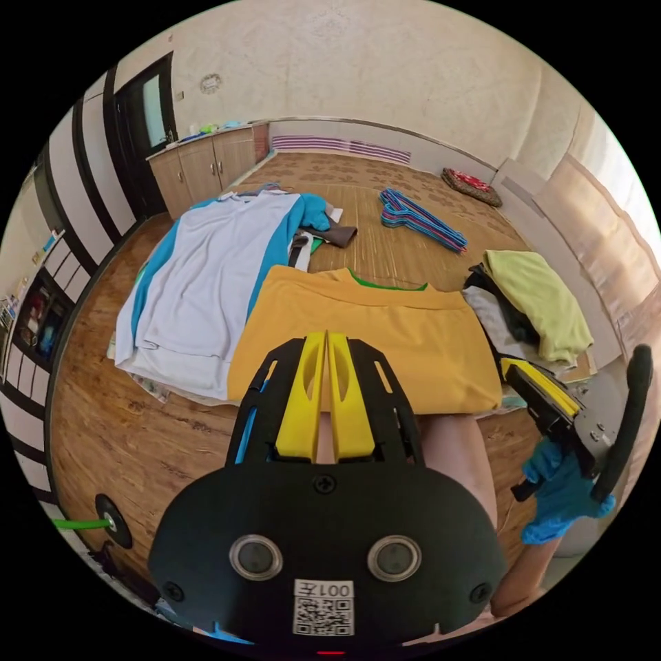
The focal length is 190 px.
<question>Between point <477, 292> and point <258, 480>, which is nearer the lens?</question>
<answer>Point <258, 480>.</answer>
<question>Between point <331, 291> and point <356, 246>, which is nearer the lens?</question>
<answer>Point <331, 291>.</answer>
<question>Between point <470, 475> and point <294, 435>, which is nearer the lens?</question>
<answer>Point <294, 435>.</answer>
